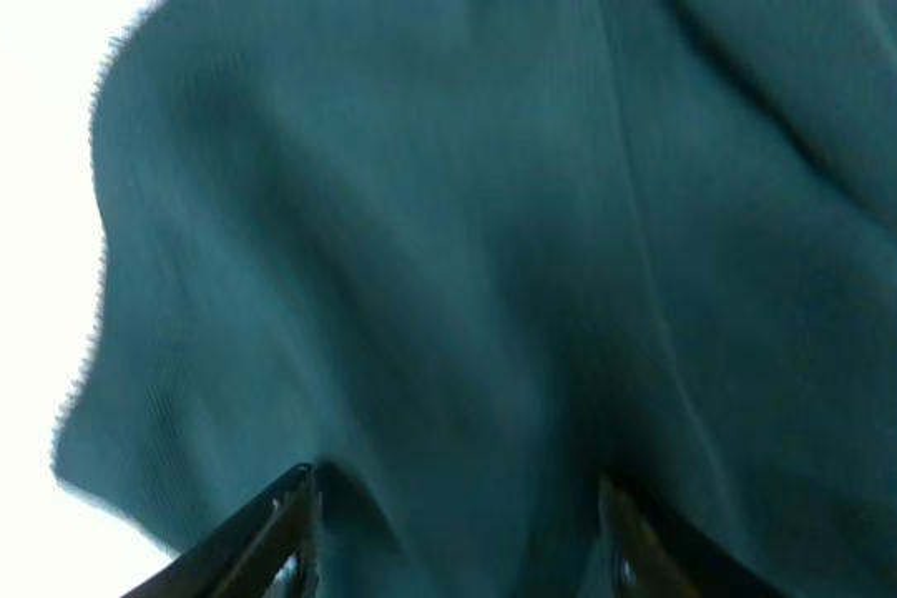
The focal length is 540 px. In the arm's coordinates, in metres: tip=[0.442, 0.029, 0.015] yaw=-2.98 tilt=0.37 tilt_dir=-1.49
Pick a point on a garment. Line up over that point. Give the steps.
Garment: pixel (535, 243)
Where the gripper would land: (458, 481)
Error right in the image ≈ 0.013 m
Error up in the image ≈ 0.043 m
Image right, in the arm's axes = (cos(yaw), sin(yaw)) = (cos(-2.98), sin(-2.98)) = (-0.987, -0.161)
Image up, in the arm's axes = (-sin(yaw), cos(yaw)) = (0.161, -0.987)
Move = error right * image right + error up * image up = 0.013 * (-0.987, -0.161) + 0.043 * (0.161, -0.987) = (-0.006, -0.045) m
Target = tip + move = (0.442, 0.029) + (-0.006, -0.045) = (0.436, -0.016) m
Distance to move = sqrt((-0.006)^2 + (-0.045)^2) = 0.045 m
Lined up before moving (within 0.02 m)? 0.045 >= 0.02, so no
